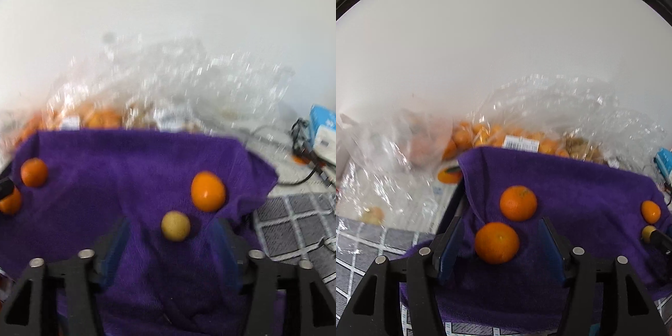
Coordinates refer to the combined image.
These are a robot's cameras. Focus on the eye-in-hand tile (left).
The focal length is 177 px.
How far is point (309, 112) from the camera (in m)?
0.316
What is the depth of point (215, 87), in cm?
24.8
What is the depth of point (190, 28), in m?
0.239
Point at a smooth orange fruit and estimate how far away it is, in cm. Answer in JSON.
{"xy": [207, 190], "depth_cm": 15.3}
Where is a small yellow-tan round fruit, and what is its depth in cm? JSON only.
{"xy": [176, 226], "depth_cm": 13.6}
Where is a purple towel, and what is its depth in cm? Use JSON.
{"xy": [99, 180], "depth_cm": 19.7}
